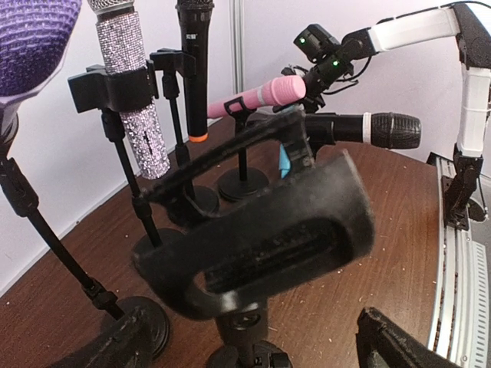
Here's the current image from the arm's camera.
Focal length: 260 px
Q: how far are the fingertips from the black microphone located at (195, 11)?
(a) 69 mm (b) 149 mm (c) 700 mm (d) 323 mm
d
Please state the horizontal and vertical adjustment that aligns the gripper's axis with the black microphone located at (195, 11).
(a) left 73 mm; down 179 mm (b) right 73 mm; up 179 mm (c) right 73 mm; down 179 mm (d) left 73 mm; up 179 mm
d
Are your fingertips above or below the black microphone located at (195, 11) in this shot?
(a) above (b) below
b
